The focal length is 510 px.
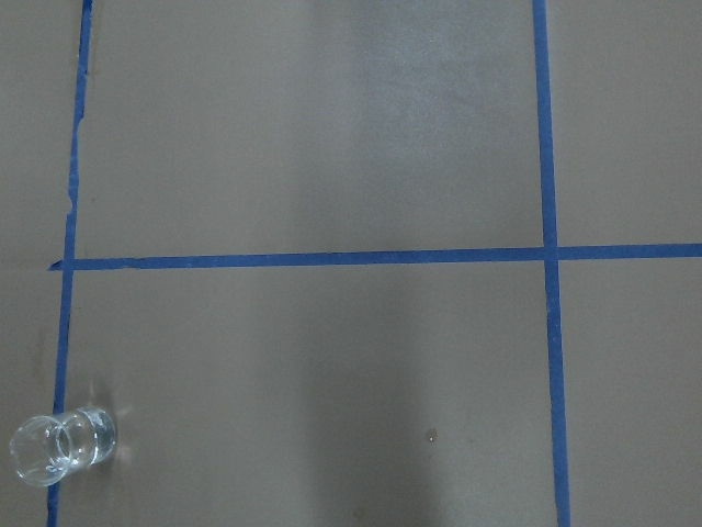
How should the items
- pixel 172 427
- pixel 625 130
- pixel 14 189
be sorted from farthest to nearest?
pixel 14 189
pixel 172 427
pixel 625 130

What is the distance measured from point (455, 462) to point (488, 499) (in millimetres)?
34

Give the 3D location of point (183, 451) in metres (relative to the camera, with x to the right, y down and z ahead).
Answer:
(-0.136, 0.153, 0.409)

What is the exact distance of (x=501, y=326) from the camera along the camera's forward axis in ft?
1.255

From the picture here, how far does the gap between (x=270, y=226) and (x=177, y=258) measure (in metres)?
0.085

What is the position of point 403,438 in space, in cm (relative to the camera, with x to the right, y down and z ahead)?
(3.8, 13.4, 38.4)

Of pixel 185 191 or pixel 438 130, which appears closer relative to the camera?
pixel 438 130

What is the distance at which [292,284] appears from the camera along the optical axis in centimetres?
41.0

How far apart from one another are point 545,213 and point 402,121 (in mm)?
134

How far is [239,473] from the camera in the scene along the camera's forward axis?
40.0 cm

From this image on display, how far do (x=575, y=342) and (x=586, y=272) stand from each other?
2.05 inches

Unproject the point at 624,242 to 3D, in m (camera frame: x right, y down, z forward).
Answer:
(0.202, -0.015, 0.376)

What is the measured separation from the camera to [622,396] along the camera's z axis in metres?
0.365

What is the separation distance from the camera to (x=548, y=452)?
368 mm

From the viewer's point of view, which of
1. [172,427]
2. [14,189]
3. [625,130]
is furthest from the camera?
[14,189]

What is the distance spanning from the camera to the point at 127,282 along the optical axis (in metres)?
0.432

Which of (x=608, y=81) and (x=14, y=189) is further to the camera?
(x=14, y=189)

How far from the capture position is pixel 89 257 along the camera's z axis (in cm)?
44.0

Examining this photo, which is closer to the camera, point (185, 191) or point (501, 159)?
point (501, 159)

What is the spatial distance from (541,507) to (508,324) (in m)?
0.132

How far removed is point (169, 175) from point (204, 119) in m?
0.057

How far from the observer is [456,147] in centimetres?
40.2

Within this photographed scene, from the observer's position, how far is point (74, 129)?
456 millimetres
